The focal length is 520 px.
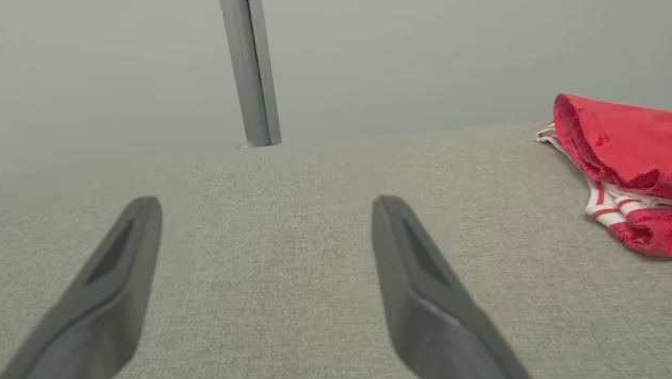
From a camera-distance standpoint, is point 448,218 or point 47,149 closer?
point 448,218

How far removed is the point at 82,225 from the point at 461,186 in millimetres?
284

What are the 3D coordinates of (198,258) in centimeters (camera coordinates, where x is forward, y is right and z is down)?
(32.6, -8.7, 4.4)

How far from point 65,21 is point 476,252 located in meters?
0.714

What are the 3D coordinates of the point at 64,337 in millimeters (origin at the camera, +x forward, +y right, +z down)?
(71, -39, 21)

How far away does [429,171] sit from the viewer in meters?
0.416

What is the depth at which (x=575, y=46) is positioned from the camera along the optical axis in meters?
0.754

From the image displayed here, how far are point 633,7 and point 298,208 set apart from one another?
60.0 cm

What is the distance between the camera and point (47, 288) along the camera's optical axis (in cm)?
31.1

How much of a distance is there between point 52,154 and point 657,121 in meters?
0.848

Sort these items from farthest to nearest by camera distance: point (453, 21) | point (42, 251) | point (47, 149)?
point (47, 149)
point (453, 21)
point (42, 251)

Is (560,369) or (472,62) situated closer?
(560,369)

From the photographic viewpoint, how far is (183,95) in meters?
0.804

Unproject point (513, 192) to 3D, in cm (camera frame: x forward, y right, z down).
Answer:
(37.7, 11.9, 0.2)

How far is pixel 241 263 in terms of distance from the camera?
31.9 cm

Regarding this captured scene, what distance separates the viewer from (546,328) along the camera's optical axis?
264 millimetres

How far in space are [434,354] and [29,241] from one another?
0.374 meters

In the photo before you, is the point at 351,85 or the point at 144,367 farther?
the point at 351,85

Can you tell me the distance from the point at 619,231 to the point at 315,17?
1.737ft

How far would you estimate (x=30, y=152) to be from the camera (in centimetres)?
84.8

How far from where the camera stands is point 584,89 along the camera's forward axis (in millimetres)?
783

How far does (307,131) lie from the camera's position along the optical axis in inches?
32.18

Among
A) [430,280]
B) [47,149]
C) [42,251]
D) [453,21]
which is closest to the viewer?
[430,280]
